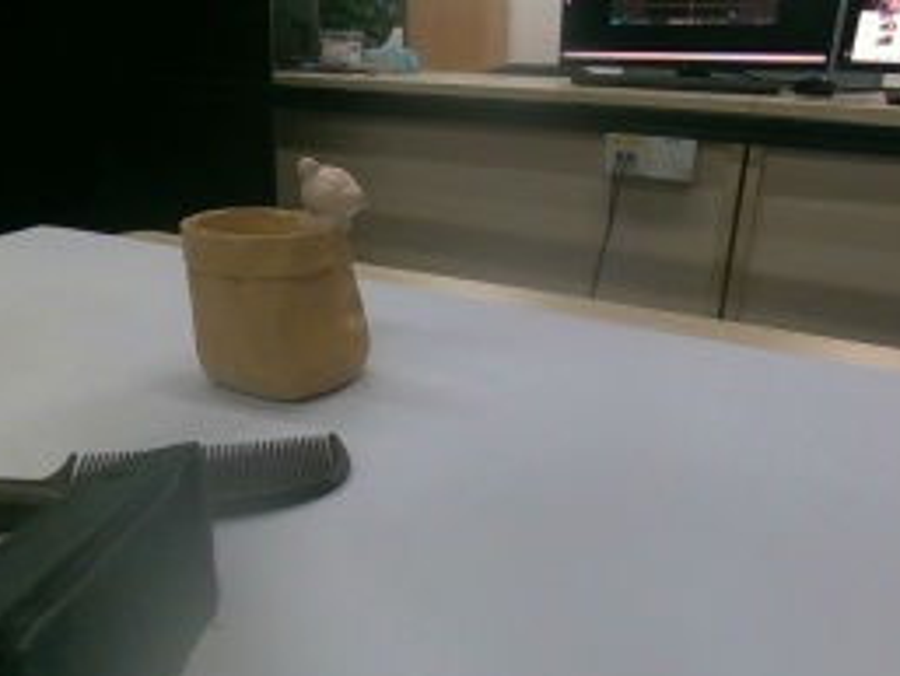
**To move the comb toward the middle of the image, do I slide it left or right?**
right

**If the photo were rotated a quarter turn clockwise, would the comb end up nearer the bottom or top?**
top

